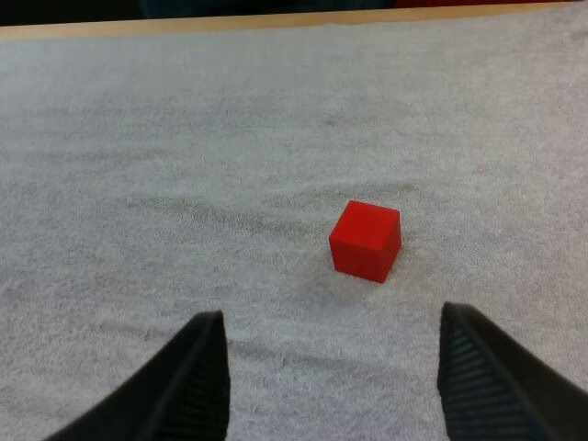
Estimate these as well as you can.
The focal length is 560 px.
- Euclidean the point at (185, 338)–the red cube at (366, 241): 291 millimetres
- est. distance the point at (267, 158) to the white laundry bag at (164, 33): not in the image
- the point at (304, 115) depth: 572 millimetres
